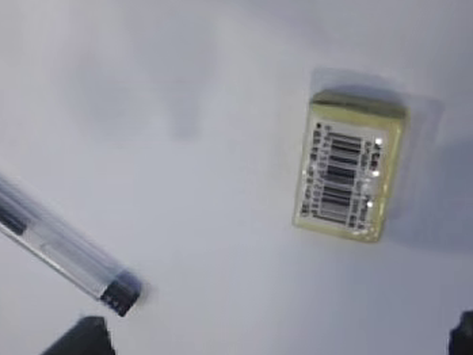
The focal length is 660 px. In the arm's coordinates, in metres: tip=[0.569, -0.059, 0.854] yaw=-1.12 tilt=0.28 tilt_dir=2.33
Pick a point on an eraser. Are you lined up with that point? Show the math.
Eraser: pixel (346, 172)
Going straight down, the gripper lands at: (323, 212)
Error right in the picture: about 0.004 m
Error up in the picture: about 0.011 m
Picture right, in the arm's axes = (cos(yaw), sin(yaw)) = (cos(-1.12), sin(-1.12)) = (0.436, -0.900)
Picture up, in the arm's axes = (-sin(yaw), cos(yaw)) = (0.900, 0.436)
Move = error right * picture right + error up * picture up = 0.004 * (0.436, -0.900) + 0.011 * (0.900, 0.436) = (0.012, 0.001) m
Target = tip + move = (0.569, -0.059) + (0.012, 0.001) = (0.581, -0.058) m
Distance to move = sqrt(0.012^2 + 0.001^2) = 0.012 m
Lined up (within 0.02 m)? 0.012 < 0.02, so yes
